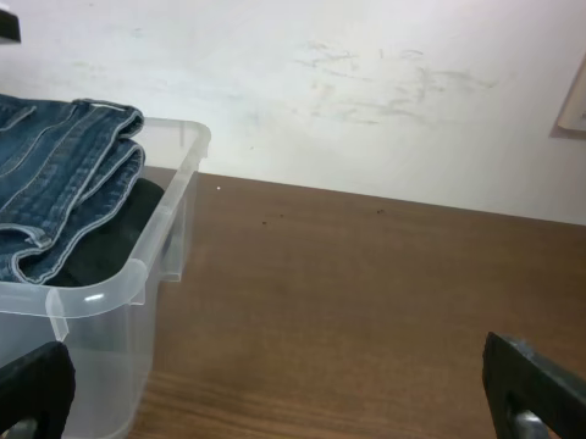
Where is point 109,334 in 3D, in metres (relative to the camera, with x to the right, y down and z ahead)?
(-0.092, 0.058, 0.191)

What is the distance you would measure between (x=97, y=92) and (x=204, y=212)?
0.270 m

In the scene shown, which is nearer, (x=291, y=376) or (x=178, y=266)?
(x=291, y=376)

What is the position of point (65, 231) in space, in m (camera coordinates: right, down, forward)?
(-0.148, 0.008, 0.245)

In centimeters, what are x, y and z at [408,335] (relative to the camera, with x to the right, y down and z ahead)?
(10.4, 10.6, 37.0)

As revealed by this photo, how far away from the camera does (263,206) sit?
0.554 meters

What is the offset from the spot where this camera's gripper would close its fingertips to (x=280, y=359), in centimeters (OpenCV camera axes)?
(-0.3, 7.9, 22.8)

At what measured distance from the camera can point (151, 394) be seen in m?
0.273

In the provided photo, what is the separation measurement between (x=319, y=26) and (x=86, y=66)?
0.347m

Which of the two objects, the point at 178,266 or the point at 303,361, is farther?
the point at 178,266

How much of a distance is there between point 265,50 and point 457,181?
343 mm

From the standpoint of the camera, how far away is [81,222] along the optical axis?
10.19 inches

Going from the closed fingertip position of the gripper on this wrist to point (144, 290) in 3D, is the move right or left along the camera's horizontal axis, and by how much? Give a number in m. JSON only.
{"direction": "left", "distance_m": 0.064}

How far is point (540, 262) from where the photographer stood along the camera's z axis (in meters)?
0.523

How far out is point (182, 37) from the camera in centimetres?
54.2

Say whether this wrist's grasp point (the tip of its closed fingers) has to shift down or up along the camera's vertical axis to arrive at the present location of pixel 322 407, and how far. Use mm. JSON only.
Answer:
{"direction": "down", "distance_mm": 102}

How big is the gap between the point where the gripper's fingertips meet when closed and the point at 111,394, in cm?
17.8

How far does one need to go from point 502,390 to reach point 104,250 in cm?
24.4

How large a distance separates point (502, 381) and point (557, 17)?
22.84 inches

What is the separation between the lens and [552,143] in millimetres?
582

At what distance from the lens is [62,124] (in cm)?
32.7

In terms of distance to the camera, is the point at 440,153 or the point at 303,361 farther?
the point at 440,153

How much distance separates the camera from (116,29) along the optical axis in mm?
541

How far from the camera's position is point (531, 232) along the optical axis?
0.594m

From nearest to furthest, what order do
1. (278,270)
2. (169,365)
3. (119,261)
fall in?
(119,261) < (169,365) < (278,270)

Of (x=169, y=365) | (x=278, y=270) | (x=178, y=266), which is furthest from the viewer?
(x=278, y=270)

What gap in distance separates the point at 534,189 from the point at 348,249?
33.0cm
